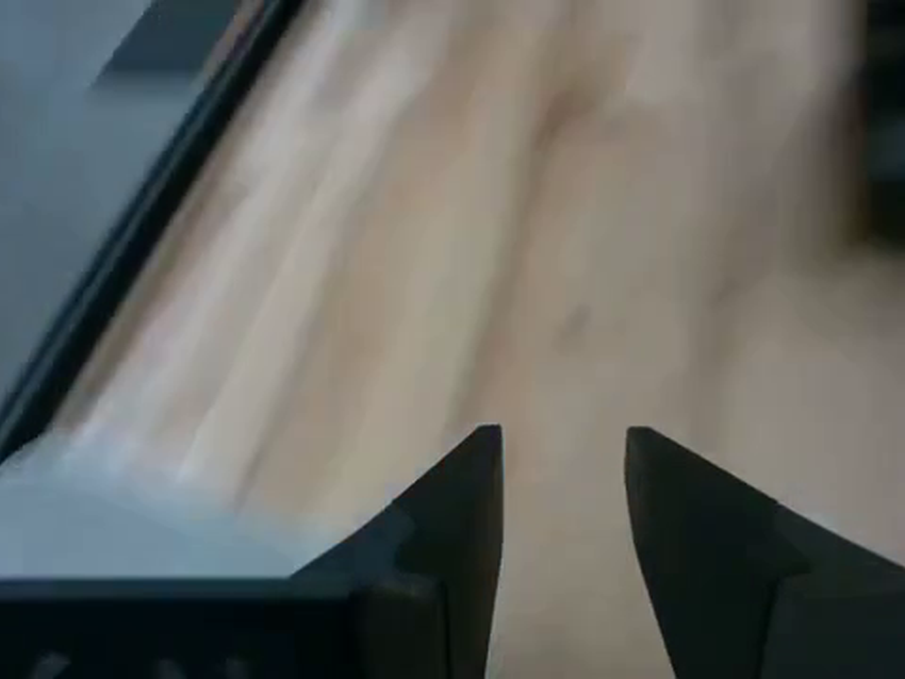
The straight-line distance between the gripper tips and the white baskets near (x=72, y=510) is 34.3 centimetres.
